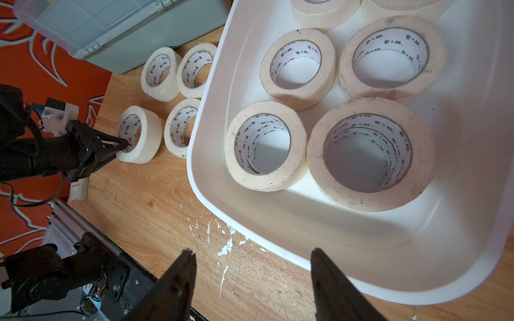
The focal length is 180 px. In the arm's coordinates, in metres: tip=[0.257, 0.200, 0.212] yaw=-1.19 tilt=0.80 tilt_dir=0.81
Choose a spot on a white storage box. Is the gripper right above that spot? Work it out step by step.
White storage box: at (416, 253)
Spot straight below the gripper: (305, 225)
Error right in the image ~ 0.120 m
Error up in the image ~ -0.019 m
Image right, in the arm's axes = (cos(yaw), sin(yaw)) = (cos(-1.19), sin(-1.19)) = (0.372, -0.928)
Image up, in the arm's axes = (-sin(yaw), cos(yaw)) = (0.928, 0.372)
Move = error right * image right + error up * image up = 0.120 * (0.372, -0.928) + (-0.019) * (0.928, 0.372) = (0.027, -0.118) m
New position = tip + move = (0.257, 0.200) + (0.027, -0.118) = (0.284, 0.082) m
Distance to move = sqrt(0.027**2 + (-0.118)**2) = 0.121 m
Lined up (within 0.02 m)? 0.121 >= 0.02, so no
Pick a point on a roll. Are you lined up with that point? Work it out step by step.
Roll: at (375, 119)
Spot straight below the gripper: (305, 225)
Error right in the image ~ 0.095 m
Error up in the image ~ 0.116 m
Image right, in the arm's axes = (cos(yaw), sin(yaw)) = (cos(-1.19), sin(-1.19)) = (0.372, -0.928)
Image up, in the arm's axes = (-sin(yaw), cos(yaw)) = (0.928, 0.372)
Move = error right * image right + error up * image up = 0.095 * (0.372, -0.928) + 0.116 * (0.928, 0.372) = (0.143, -0.045) m
New position = tip + move = (0.257, 0.200) + (0.143, -0.045) = (0.400, 0.155) m
Distance to move = sqrt(0.143**2 + (-0.045)**2) = 0.150 m
Lined up (within 0.02 m)? 0.150 >= 0.02, so no
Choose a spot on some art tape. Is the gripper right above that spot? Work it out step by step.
Art tape: at (138, 119)
Spot straight below the gripper: (305, 225)
Error right in the image ~ -0.352 m
Error up in the image ~ 0.205 m
Image right, in the arm's axes = (cos(yaw), sin(yaw)) = (cos(-1.19), sin(-1.19)) = (0.372, -0.928)
Image up, in the arm's axes = (-sin(yaw), cos(yaw)) = (0.928, 0.372)
Move = error right * image right + error up * image up = -0.352 * (0.372, -0.928) + 0.205 * (0.928, 0.372) = (0.059, 0.403) m
New position = tip + move = (0.257, 0.200) + (0.059, 0.403) = (0.316, 0.603) m
Distance to move = sqrt(0.059**2 + 0.403**2) = 0.407 m
Lined up (within 0.02 m)? 0.407 >= 0.02, so no
